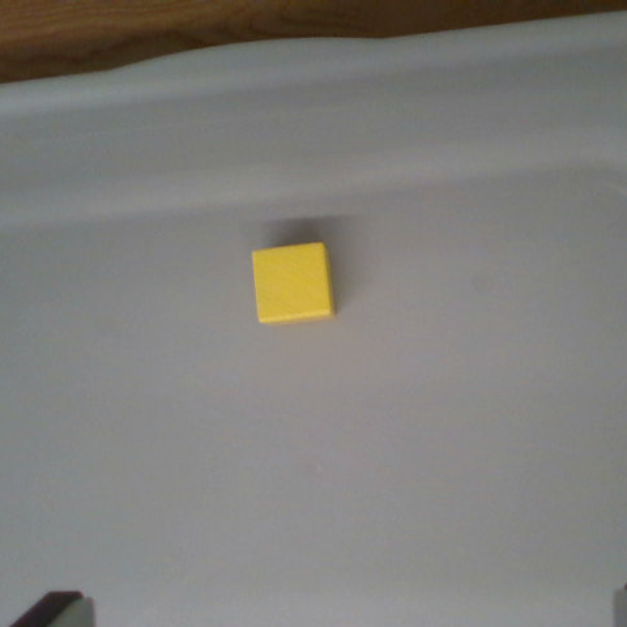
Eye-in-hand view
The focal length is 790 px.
How much is the width of the yellow cube in centimeters? Number only.
4.5
